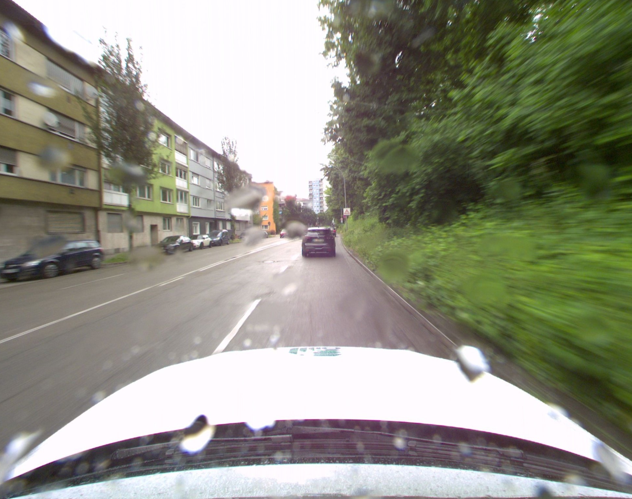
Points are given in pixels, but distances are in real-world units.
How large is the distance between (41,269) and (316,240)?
11.6m

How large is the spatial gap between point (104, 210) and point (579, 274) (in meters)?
26.8

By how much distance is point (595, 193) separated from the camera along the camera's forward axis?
209 inches

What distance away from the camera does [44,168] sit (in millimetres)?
17231

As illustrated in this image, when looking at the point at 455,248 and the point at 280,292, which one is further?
the point at 280,292

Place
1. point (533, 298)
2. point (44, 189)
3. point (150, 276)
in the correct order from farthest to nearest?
point (44, 189)
point (150, 276)
point (533, 298)

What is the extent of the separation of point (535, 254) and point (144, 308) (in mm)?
6541

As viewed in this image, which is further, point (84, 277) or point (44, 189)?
point (44, 189)

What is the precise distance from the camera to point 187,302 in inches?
261

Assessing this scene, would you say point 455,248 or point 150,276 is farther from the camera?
point 150,276

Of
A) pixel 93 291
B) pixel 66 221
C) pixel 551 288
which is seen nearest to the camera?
pixel 551 288

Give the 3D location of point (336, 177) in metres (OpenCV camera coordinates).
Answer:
(2.57, -9.19, 39.87)

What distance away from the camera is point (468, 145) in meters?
8.91

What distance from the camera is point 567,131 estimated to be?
15.6 ft

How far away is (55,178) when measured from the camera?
61.0 feet

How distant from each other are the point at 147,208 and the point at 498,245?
29255mm

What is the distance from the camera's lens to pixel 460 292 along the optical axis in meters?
4.49

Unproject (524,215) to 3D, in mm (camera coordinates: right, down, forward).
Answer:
(3712, -603, 5683)

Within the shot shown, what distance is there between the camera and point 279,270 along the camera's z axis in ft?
37.2

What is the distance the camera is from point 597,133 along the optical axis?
15.1 ft

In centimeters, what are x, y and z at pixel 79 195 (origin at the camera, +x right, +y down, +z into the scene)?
(-1520, -344, 1976)

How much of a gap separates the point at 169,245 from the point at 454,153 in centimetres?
2116

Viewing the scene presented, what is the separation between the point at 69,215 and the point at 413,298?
22.4 metres
